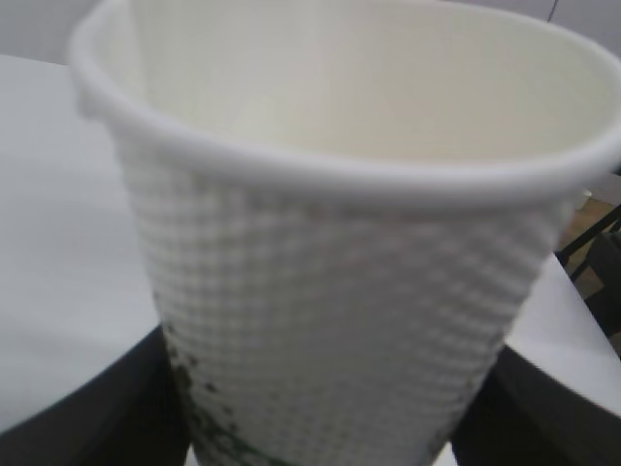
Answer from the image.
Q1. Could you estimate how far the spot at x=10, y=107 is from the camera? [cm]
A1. The depth is 44 cm.

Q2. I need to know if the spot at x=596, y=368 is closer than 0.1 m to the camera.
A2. No

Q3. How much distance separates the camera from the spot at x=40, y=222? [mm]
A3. Approximately 311 mm.

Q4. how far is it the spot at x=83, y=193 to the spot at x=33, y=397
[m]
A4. 0.17 m or so.

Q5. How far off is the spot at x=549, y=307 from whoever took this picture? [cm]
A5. It's 32 cm away.

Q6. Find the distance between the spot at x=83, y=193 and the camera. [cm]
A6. About 35 cm.

